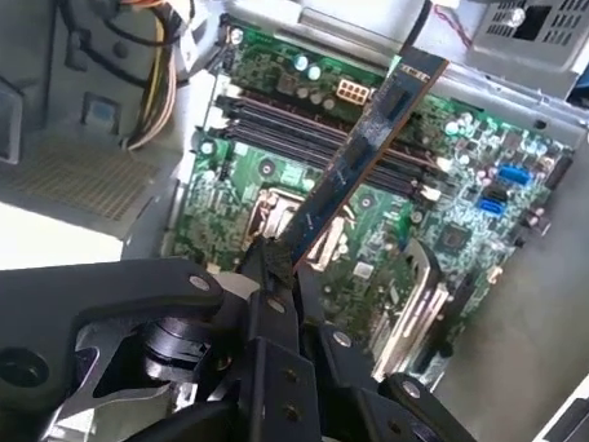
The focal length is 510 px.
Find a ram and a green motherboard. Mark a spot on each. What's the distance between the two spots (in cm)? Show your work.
Ram: pixel (362, 154), depth ~ 14.7 cm
Green motherboard: pixel (459, 178), depth ~ 35.6 cm
Offset across the image ~ 11.6 cm
Depth offset = 35.6 - 14.7 = 20.9 cm
Total distance = sqrt(offset across the image**2 + depth offset**2) = sqrt(11.6**2 + 20.9**2) = 23.9 cm
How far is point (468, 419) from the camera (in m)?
0.39
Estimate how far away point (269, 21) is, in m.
0.32
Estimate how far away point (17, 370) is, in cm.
6.8
